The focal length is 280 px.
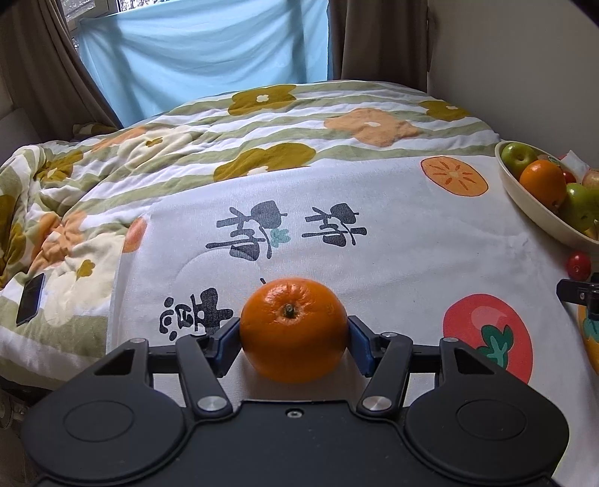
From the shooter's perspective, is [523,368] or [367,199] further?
[367,199]

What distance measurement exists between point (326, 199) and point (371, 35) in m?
1.342

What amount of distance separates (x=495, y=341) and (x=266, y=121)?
87.0 centimetres

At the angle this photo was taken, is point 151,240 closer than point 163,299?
No

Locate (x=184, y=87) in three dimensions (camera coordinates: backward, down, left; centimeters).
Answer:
(-116.8, -90.0, 57.2)

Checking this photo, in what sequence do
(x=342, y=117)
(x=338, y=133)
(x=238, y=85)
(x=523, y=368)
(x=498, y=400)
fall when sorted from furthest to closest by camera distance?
1. (x=238, y=85)
2. (x=342, y=117)
3. (x=338, y=133)
4. (x=523, y=368)
5. (x=498, y=400)

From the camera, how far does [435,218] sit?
229mm

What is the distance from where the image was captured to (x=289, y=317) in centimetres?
12.3

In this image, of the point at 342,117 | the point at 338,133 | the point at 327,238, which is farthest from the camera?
the point at 342,117

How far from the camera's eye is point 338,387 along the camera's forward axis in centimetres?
14.6

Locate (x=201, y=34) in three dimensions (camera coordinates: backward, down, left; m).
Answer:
(-0.984, -1.119, 0.462)

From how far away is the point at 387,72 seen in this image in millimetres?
1181

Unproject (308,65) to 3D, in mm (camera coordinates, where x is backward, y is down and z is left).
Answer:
(-1242, -1055, -74)

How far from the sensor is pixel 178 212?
25.8 centimetres

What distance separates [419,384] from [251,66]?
60.20 inches

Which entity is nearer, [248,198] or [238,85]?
[248,198]

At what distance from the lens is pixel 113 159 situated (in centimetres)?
74.8

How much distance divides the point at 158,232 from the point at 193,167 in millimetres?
524

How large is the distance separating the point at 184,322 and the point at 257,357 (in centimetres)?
8.0

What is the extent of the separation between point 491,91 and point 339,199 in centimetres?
115.4

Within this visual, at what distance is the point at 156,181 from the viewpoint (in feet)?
2.187

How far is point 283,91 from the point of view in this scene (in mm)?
963

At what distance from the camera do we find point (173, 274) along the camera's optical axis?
0.680 feet
